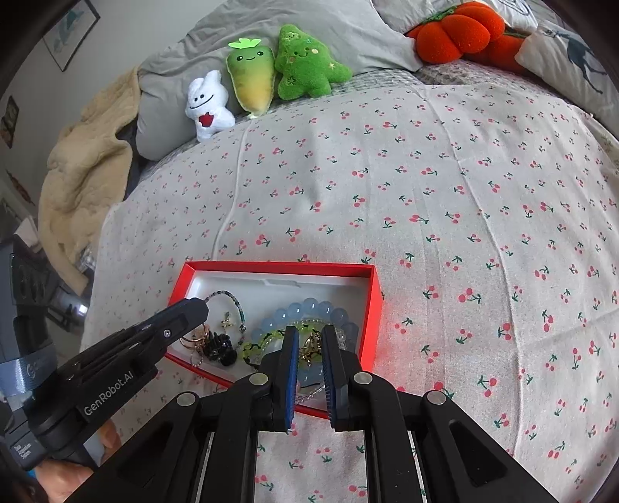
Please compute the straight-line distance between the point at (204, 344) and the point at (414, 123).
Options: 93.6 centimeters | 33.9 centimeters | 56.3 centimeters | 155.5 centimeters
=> 33.9 centimeters
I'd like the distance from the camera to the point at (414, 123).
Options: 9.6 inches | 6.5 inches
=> 9.6 inches
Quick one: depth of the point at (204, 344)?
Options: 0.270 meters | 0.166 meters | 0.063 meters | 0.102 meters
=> 0.166 meters
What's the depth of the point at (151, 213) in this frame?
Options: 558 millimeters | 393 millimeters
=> 393 millimeters
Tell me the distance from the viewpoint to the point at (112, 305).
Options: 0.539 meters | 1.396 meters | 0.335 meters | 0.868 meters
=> 0.335 meters
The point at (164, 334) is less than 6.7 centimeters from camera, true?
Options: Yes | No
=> No
